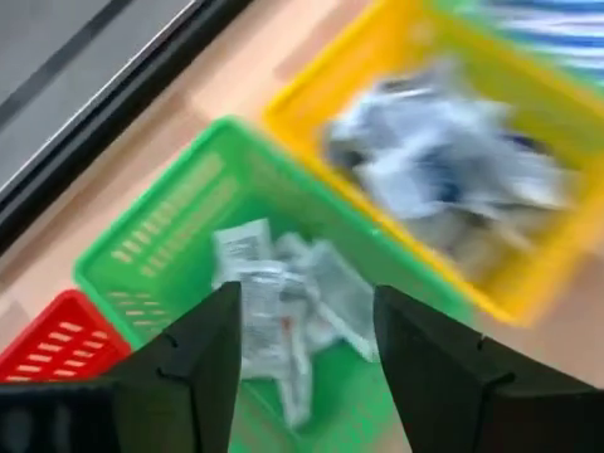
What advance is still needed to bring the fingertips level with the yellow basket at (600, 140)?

~10.3 cm.

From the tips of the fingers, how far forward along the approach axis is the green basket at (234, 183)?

~13.9 cm.

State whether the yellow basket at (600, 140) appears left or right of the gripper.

Right.

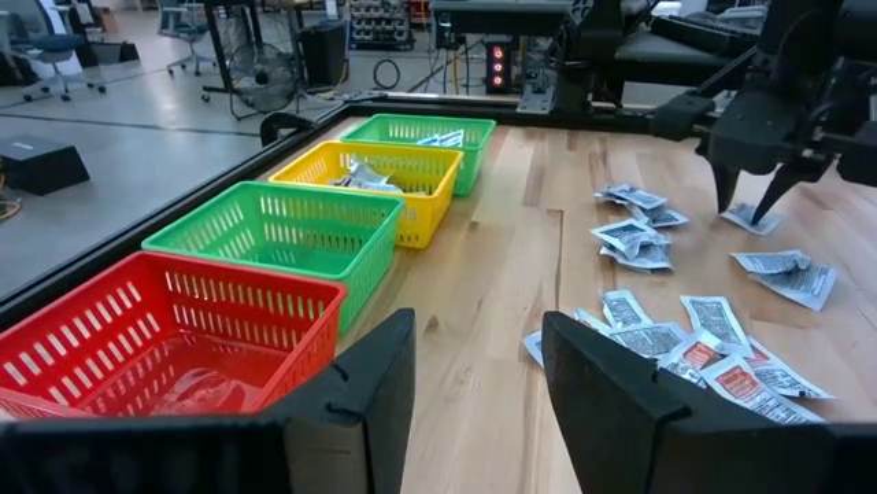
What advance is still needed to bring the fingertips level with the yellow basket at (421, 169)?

~37.1 cm.

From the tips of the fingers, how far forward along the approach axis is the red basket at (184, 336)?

~16.5 cm.

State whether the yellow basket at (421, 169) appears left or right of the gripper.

Left.

